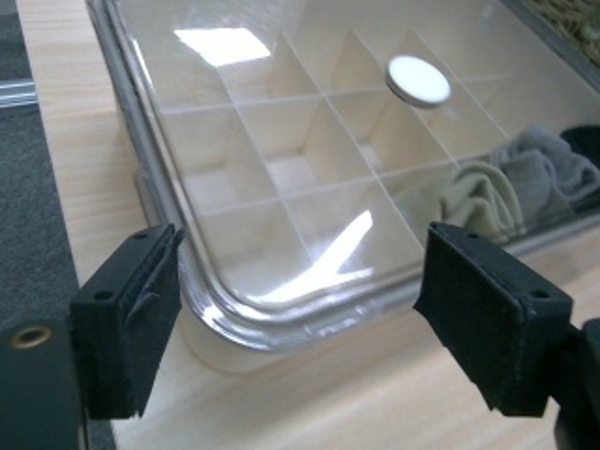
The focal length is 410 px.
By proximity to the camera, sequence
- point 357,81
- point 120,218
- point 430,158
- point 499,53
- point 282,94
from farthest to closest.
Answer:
point 499,53, point 357,81, point 282,94, point 430,158, point 120,218

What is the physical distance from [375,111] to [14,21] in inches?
52.55

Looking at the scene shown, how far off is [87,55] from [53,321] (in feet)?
0.888

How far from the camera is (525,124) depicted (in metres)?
0.322

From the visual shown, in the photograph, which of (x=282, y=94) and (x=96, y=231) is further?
(x=282, y=94)

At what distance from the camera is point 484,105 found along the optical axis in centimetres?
34.6

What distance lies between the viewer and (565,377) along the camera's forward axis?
0.069 m

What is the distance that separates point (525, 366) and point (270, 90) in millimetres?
258

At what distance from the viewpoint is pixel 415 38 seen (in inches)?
12.58

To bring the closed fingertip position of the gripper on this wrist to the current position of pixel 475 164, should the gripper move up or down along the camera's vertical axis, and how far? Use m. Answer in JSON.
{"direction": "up", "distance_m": 0.036}

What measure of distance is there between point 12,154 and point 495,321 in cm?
110.1

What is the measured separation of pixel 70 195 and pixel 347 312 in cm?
16.8

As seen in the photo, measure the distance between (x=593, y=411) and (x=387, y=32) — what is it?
0.308 m

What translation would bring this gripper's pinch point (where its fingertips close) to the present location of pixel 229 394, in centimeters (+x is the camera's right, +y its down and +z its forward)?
(-3.2, 7.1, 7.1)

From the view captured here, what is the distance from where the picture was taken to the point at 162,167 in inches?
5.69

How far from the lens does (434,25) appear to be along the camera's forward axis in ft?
1.084

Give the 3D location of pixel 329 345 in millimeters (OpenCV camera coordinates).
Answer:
(14, 63, 213)

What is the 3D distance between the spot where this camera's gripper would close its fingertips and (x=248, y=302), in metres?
0.030

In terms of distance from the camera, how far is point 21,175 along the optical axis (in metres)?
0.878

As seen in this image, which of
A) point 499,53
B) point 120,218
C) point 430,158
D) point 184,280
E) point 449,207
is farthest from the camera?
point 499,53

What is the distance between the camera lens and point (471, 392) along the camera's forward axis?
0.224m

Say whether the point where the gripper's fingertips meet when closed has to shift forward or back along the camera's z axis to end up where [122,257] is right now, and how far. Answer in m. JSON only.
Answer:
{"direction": "back", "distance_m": 0.034}

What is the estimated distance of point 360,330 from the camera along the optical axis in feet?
0.731

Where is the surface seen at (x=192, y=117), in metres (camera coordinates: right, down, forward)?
(-0.057, -0.057, 0.211)

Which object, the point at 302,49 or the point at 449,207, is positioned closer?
the point at 449,207

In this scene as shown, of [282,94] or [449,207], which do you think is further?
[282,94]

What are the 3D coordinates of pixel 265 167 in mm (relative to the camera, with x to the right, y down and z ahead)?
(-18, -28, 201)
